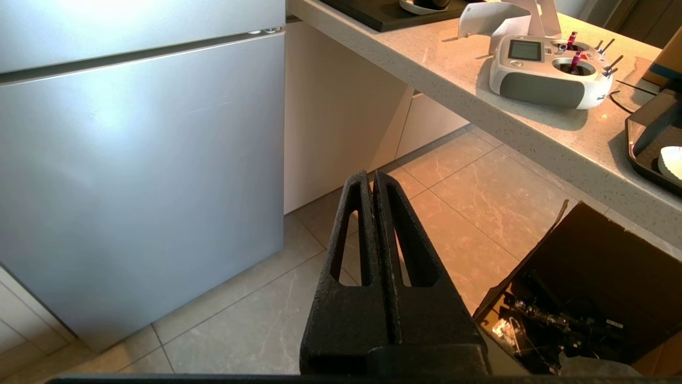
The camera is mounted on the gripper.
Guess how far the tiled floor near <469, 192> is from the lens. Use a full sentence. Looking through the camera, the tiled floor near <469, 192> is about 156.6 cm away.
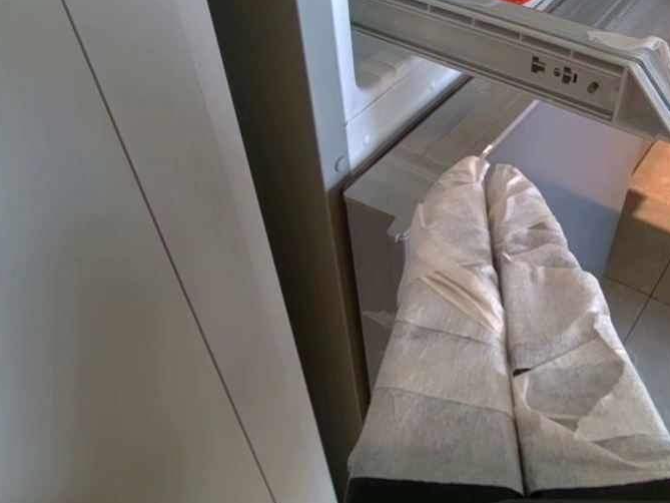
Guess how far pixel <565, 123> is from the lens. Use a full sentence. Looking through the camera, pixel <565, 123> is about 56.5 cm away.
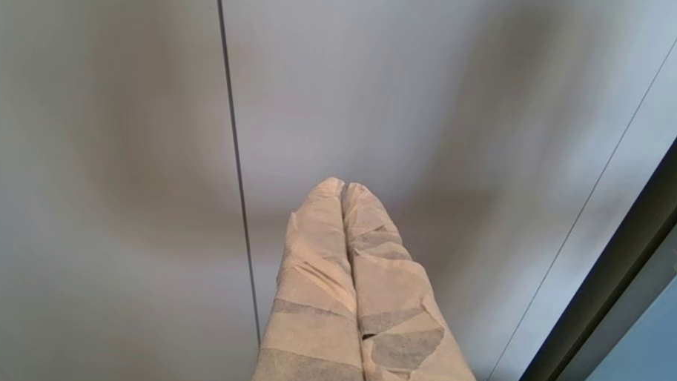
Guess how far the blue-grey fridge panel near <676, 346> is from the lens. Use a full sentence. Looking through the camera, the blue-grey fridge panel near <676, 346> is about 79.7 cm away.
